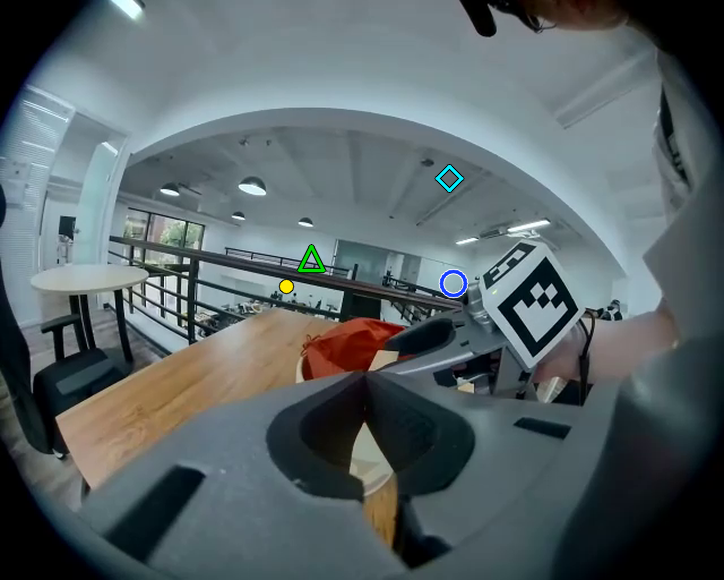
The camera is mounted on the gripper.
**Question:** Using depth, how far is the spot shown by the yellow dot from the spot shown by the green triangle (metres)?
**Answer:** 1.64m

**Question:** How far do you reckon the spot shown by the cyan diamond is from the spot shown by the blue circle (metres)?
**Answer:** 4.53m

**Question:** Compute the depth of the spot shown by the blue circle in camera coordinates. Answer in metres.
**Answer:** 6.56m

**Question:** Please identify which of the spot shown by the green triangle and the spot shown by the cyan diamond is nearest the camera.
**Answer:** the spot shown by the cyan diamond

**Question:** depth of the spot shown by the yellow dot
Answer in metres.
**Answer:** 6.94m

